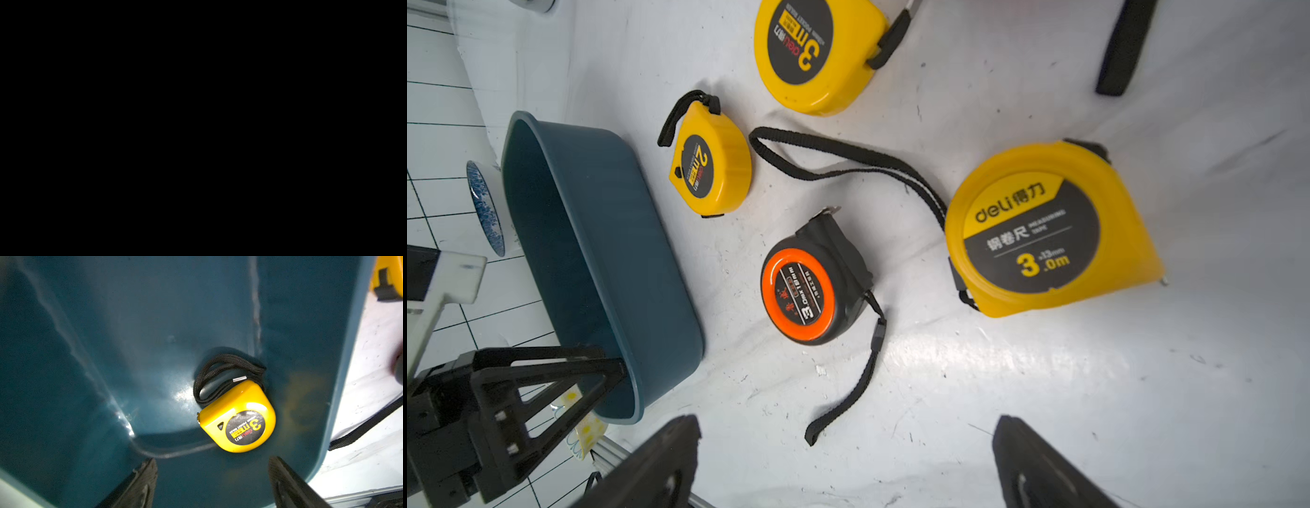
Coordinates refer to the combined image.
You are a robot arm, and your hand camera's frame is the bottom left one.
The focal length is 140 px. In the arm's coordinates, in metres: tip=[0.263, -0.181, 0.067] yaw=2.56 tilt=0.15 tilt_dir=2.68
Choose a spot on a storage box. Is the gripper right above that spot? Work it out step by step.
Storage box: at (108, 343)
Going straight down, the gripper lands at: (201, 429)
Offset right in the picture: about -0.065 m
Offset up in the picture: about 0.066 m
Picture right, in the arm's axes = (cos(yaw), sin(yaw)) = (cos(2.56), sin(2.56)) = (-0.836, 0.549)
Picture up, in the arm's axes = (-sin(yaw), cos(yaw)) = (-0.549, -0.836)
Move = offset right * picture right + offset up * picture up = -0.065 * (-0.836, 0.549) + 0.066 * (-0.549, -0.836) = (0.018, -0.091) m
Goal = tip + move = (0.263, -0.181) + (0.018, -0.091) = (0.281, -0.272) m
Distance to move = sqrt(0.018^2 + (-0.091)^2) = 0.093 m
Lined up (within 0.02 m)? 0.093 >= 0.02, so no
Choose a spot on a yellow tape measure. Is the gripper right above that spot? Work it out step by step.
Yellow tape measure: at (237, 417)
Going straight down, the gripper lands at: (201, 429)
Offset right in the picture: about 0.031 m
Offset up in the picture: about 0.010 m
Picture right, in the arm's axes = (cos(yaw), sin(yaw)) = (cos(2.56), sin(2.56)) = (-0.836, 0.549)
Picture up, in the arm's axes = (-sin(yaw), cos(yaw)) = (-0.549, -0.836)
Move = offset right * picture right + offset up * picture up = 0.031 * (-0.836, 0.549) + 0.010 * (-0.549, -0.836) = (-0.031, 0.009) m
Goal = tip + move = (0.263, -0.181) + (-0.031, 0.009) = (0.232, -0.172) m
Distance to move = sqrt((-0.031)^2 + 0.009^2) = 0.032 m
Lined up (within 0.02 m)? 0.032 >= 0.02, so no
